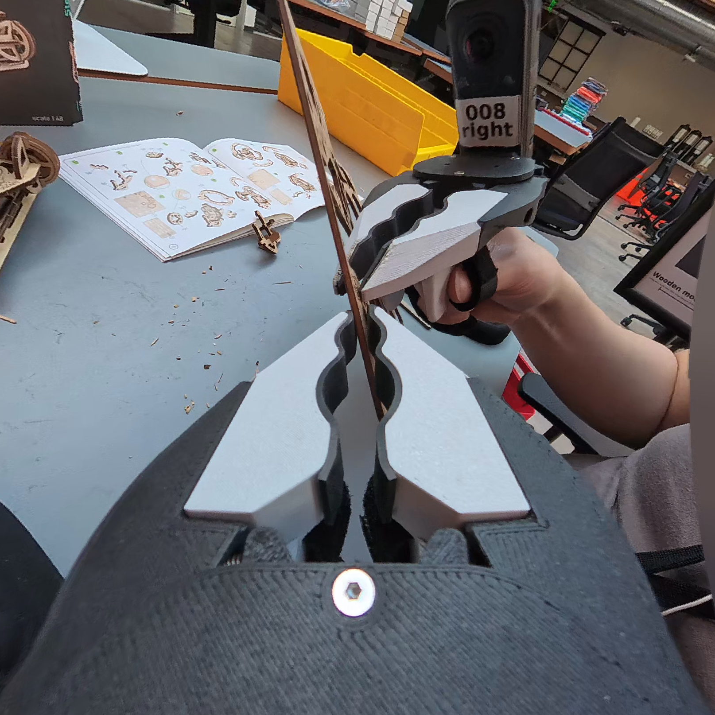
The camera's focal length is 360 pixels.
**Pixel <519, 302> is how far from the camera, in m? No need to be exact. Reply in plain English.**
Pixel <519, 302> is at a depth of 0.24m.

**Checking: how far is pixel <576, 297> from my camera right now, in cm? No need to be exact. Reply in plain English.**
In this image, the depth of pixel <576, 297> is roughly 27cm.

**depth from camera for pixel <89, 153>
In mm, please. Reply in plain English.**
Pixel <89, 153> sits 309mm from the camera.

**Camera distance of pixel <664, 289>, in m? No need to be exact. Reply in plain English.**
The z-distance from the camera to pixel <664, 289> is 0.65m.

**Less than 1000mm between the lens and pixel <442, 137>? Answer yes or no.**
yes

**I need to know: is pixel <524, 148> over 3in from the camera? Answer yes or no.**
yes

